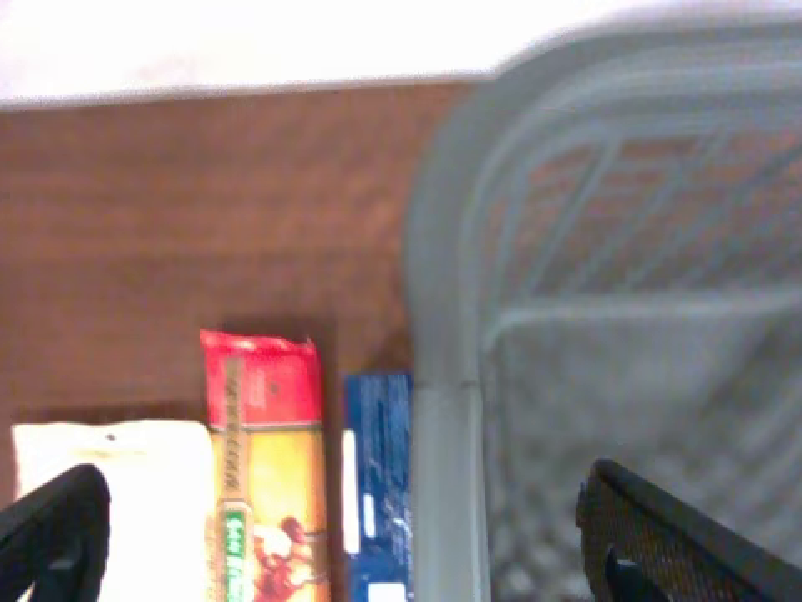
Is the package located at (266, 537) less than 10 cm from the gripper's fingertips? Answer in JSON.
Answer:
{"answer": false}
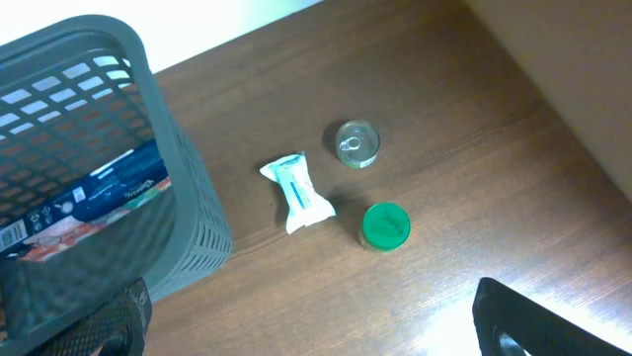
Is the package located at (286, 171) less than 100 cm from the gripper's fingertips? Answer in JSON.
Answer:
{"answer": true}
